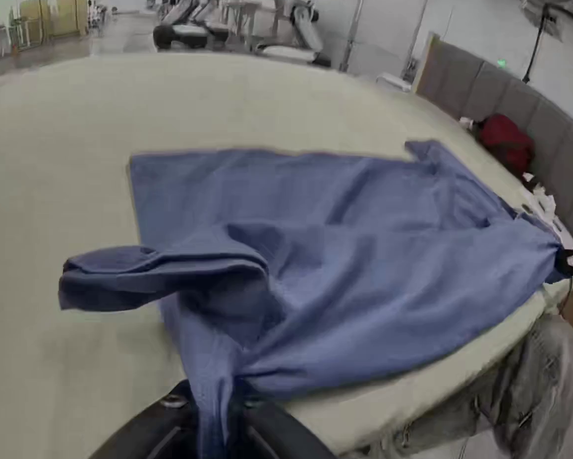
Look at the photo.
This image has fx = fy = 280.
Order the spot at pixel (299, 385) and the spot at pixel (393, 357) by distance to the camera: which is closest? The spot at pixel (299, 385), I think.
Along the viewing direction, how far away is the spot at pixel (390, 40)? About 258.4 cm from the camera.
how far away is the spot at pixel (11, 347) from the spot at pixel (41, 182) Estimated: 19.9 cm.
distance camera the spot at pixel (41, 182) About 22.4 cm.
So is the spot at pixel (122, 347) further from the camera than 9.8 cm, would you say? yes
